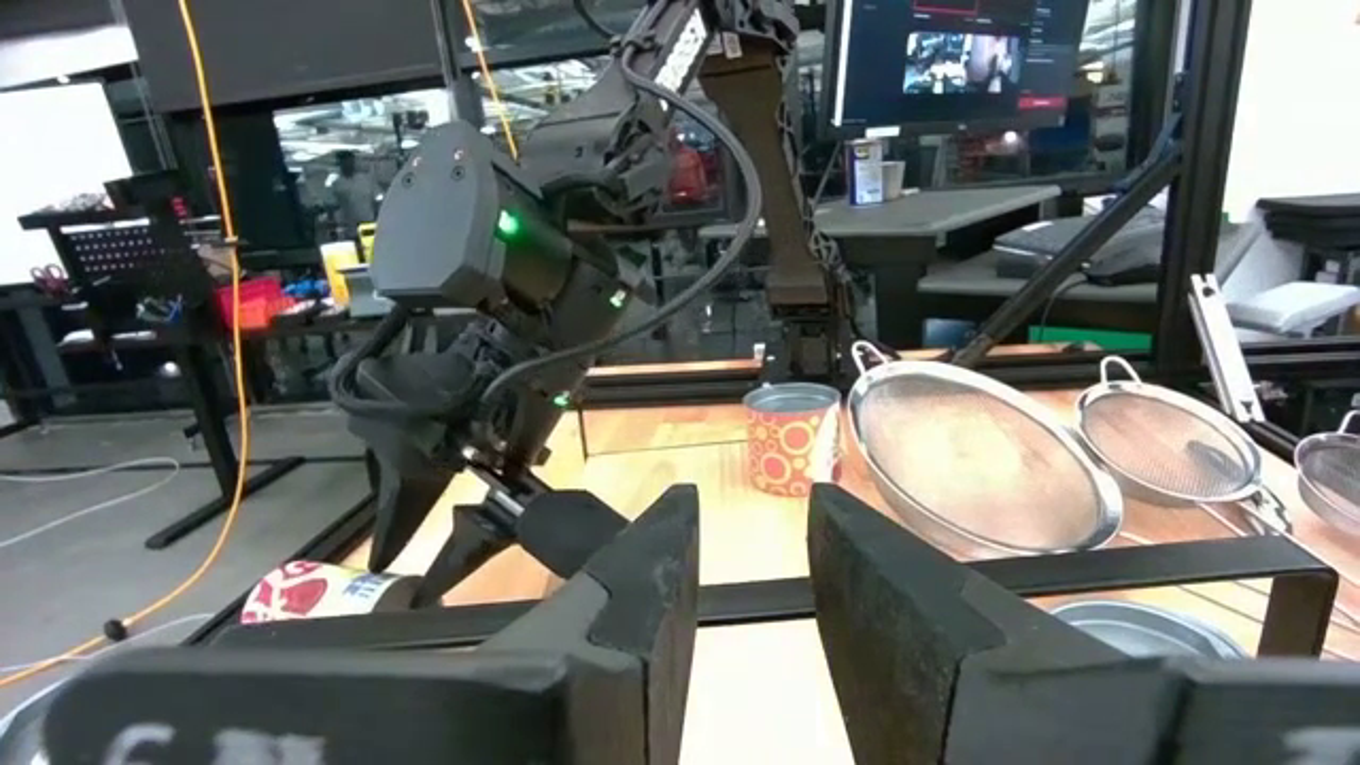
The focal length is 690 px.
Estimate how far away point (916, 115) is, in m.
1.001
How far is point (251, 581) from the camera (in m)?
1.992
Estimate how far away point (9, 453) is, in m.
3.294
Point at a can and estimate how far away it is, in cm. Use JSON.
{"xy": [791, 406], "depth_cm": 45.8}
